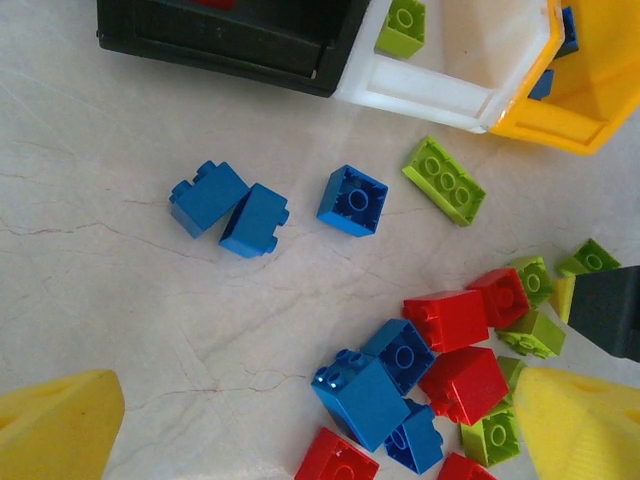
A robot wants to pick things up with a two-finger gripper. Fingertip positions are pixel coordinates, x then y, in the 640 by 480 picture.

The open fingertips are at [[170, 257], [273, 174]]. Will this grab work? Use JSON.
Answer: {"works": true}

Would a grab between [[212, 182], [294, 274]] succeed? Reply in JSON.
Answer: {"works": false, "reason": "finger_hits_object"}

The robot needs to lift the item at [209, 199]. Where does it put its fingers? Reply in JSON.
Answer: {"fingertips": [[198, 262], [246, 172]]}

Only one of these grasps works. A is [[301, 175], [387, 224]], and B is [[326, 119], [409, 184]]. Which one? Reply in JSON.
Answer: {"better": "A", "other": "misses"}

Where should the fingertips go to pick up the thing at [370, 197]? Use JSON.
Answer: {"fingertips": [[304, 179], [382, 230]]}

